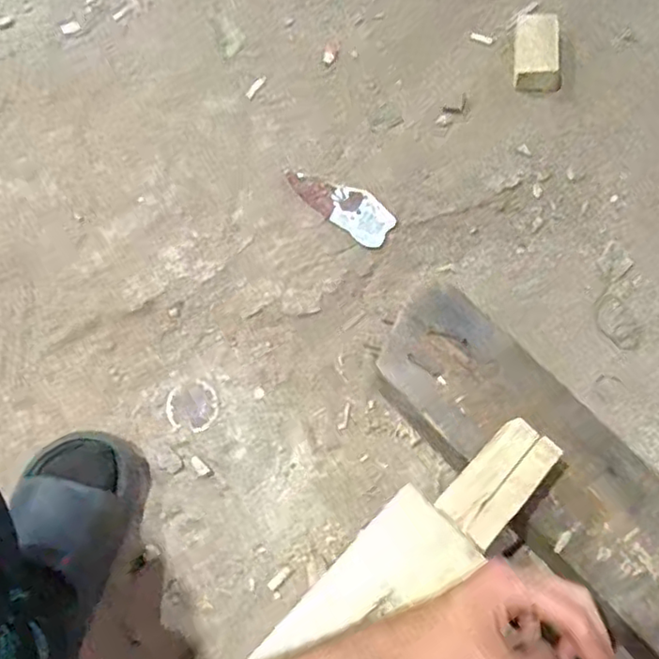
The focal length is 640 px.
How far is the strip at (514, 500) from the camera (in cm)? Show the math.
Edges: (555, 443), (474, 542)
Real size ≈ 10.1 cm
Size in the image = √((555 − 474)² + (542 − 443)²) = 128 px
Distance = focal length × real size / size in the image = 640 × 10.1 / 128 = 50.5 cm
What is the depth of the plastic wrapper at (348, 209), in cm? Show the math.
Edges: (286, 171), (384, 242)
Real size ≈ 14.0 cm
Size in the image = √((384 − 286)² + (242 − 171)²) = 121 px
Distance = focal length × real size / size in the image = 640 × 14.0 / 121 = 74.0 cm
